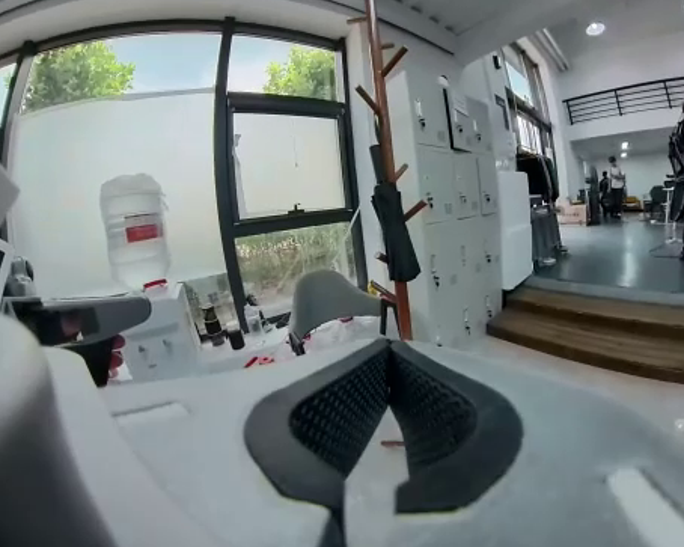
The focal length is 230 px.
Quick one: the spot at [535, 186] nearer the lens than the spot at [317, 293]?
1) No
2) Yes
1
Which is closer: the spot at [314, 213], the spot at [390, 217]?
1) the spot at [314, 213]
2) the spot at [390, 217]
2
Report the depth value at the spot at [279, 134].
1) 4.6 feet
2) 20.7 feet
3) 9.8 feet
1
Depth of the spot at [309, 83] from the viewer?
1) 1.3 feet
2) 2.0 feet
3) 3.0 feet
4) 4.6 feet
4
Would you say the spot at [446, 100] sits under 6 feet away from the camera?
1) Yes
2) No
1
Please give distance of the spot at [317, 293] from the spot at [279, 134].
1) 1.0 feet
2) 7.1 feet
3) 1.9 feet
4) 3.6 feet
4
